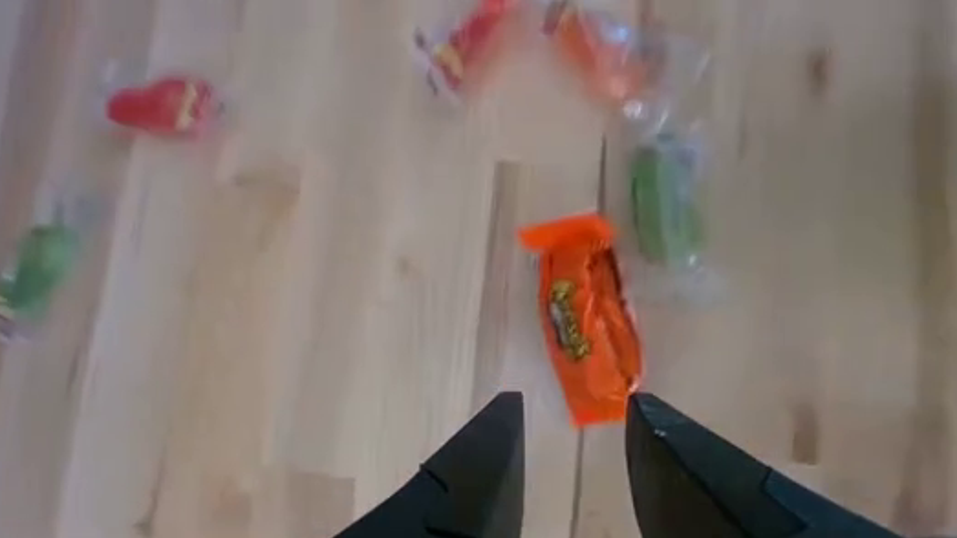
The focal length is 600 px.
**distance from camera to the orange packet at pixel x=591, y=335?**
0.215 m.

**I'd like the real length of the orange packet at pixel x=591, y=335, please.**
0.076 m.

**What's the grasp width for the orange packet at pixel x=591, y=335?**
0.033 m.

